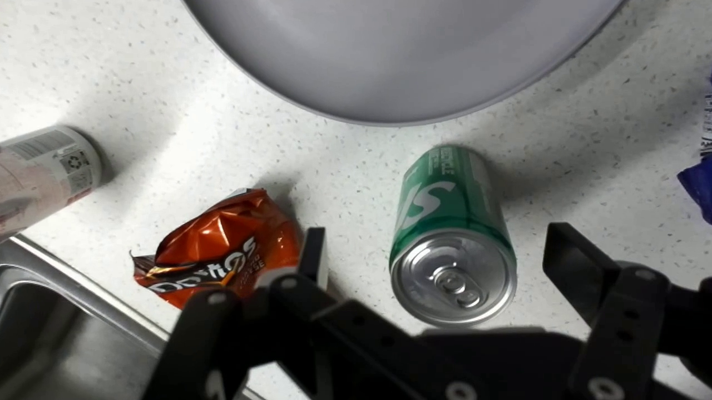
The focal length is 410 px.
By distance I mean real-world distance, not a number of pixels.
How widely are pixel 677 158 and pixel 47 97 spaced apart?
0.424 m

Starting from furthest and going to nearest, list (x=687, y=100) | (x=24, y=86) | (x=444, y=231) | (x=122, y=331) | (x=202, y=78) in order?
(x=122, y=331) > (x=24, y=86) > (x=202, y=78) > (x=687, y=100) > (x=444, y=231)

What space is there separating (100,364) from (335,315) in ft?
2.417

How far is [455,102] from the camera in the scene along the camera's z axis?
235mm

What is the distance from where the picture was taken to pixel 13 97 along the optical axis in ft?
1.000

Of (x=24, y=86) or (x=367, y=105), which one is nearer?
(x=367, y=105)

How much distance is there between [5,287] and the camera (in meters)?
0.412

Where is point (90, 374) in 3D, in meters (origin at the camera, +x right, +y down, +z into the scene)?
(-0.443, 0.294, 0.667)

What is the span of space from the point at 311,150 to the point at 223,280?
0.105 m

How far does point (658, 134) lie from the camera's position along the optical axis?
23.3 centimetres

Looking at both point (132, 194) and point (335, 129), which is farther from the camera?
point (132, 194)

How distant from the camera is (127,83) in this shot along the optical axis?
282 mm

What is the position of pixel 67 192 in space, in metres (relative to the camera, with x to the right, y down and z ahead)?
(-0.204, -0.002, 0.283)

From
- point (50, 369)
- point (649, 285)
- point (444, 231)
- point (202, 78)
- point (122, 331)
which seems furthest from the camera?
point (50, 369)

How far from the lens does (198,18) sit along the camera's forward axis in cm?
23.7

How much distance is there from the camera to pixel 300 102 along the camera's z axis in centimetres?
24.7

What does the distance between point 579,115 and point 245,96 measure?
0.683 feet

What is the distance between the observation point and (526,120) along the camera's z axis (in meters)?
0.243

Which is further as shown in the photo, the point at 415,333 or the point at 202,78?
the point at 415,333

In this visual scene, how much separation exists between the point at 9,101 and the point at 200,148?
0.506 feet

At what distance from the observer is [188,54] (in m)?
0.265

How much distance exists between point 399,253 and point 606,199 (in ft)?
0.522

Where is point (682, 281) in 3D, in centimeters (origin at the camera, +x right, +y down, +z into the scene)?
(21.4, 5.7, 26.9)
